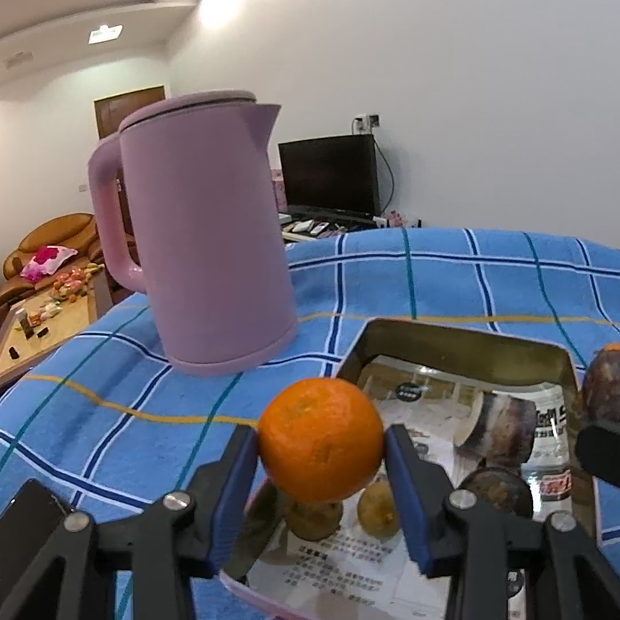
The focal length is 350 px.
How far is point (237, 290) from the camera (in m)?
0.266
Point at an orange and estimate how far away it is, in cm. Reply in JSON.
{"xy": [322, 430], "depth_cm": 10.8}
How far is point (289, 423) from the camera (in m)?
0.112
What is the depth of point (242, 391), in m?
0.265
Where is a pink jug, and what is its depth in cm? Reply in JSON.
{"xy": [214, 278], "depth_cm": 25.4}
